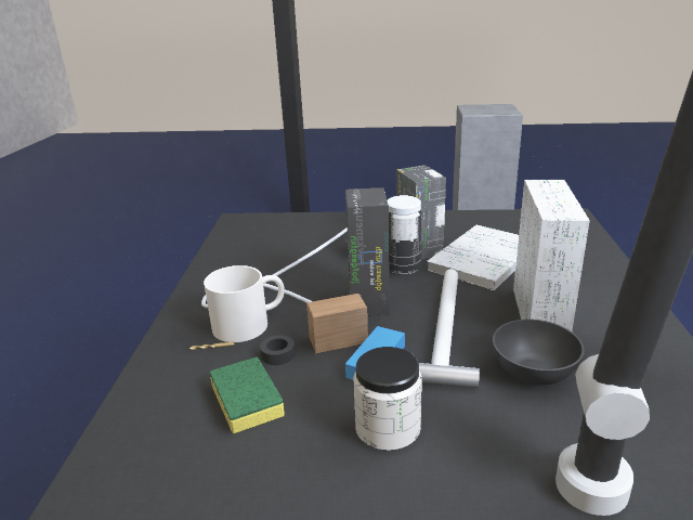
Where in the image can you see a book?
[479, 257]

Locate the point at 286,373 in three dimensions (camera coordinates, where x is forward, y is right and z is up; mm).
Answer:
(855, -87, -163)

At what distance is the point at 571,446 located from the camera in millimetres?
655

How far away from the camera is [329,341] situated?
2.920 ft

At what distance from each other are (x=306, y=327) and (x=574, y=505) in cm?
48.1

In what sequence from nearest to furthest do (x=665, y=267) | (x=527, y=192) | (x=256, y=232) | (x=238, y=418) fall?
1. (x=665, y=267)
2. (x=238, y=418)
3. (x=527, y=192)
4. (x=256, y=232)

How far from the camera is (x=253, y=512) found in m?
0.64

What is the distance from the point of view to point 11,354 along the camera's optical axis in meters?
2.40

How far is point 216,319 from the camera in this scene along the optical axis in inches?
36.29

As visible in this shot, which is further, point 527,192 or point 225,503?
point 527,192

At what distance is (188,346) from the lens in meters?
0.93

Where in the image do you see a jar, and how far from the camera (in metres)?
(388,398), 0.671 metres

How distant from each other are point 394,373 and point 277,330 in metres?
0.32

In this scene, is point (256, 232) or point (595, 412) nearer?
point (595, 412)

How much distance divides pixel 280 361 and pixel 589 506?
17.76 inches

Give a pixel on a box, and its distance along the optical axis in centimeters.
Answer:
(368, 247), 92.5 centimeters

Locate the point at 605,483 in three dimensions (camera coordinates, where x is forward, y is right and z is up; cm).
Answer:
(60.8, 27.1, -23.4)

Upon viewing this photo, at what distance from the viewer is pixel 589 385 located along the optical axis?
57.6 cm

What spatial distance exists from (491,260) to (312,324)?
15.82 inches

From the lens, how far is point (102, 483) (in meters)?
0.69
